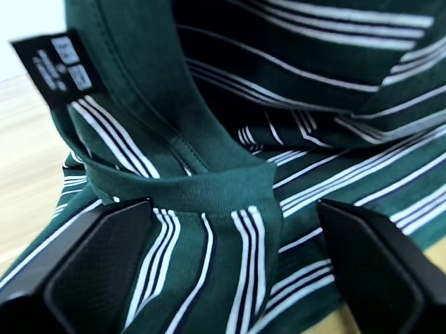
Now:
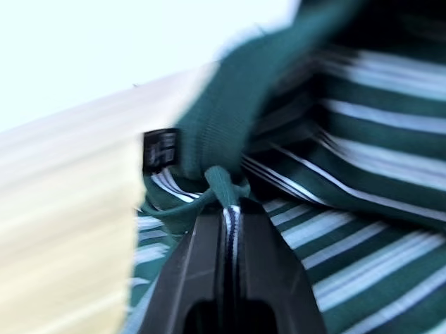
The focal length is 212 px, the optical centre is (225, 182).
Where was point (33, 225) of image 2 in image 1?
out of view
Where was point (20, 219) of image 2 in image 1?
out of view
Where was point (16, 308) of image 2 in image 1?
out of view
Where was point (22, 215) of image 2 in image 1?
out of view
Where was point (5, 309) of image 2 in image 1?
out of view
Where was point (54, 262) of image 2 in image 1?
out of view
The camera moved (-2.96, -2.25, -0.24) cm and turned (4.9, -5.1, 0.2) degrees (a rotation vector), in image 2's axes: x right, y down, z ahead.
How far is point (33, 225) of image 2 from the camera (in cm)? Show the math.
In image 1: out of view, so can't triangulate
Estimated depth ~ 19.9 cm
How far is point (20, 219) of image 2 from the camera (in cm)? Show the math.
In image 1: out of view, so can't triangulate
Estimated depth ~ 21.0 cm
